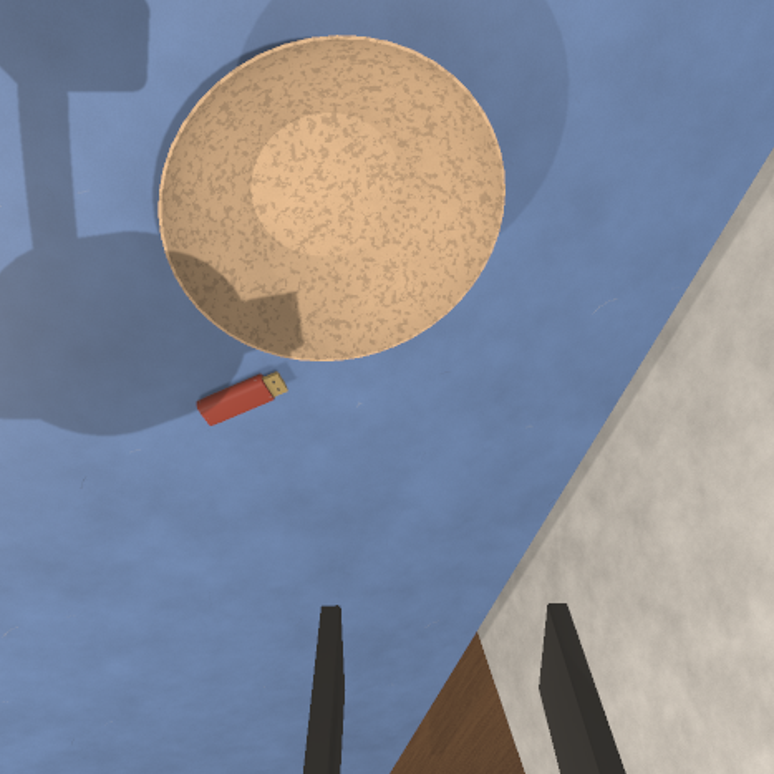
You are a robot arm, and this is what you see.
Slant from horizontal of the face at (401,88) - 41°
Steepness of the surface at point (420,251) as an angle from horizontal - 39°
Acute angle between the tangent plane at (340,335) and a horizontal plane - 47°
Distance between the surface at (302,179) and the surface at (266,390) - 12.2 cm
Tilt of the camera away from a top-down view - 42°
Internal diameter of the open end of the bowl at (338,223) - 14.8 cm
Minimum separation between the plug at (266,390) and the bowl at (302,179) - 4.6 cm
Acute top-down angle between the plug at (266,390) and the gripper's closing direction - 19°
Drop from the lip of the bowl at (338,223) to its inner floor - 3.5 cm
